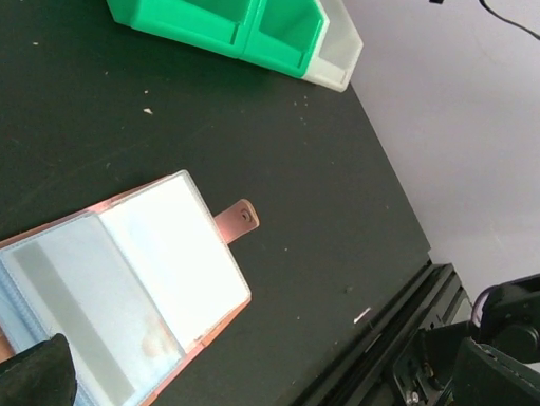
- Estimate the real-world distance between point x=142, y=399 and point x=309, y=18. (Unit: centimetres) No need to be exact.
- Roughly 42 cm in a straight line.
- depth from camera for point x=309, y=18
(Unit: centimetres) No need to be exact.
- Roughly 47 cm from the viewpoint.
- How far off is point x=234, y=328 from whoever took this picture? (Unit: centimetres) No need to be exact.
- I'd estimate 28 cm.
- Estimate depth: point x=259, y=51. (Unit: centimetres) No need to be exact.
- The depth is 40 cm.
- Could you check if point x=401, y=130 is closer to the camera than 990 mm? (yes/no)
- yes
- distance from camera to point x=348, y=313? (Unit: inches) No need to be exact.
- I'd estimate 16 in.
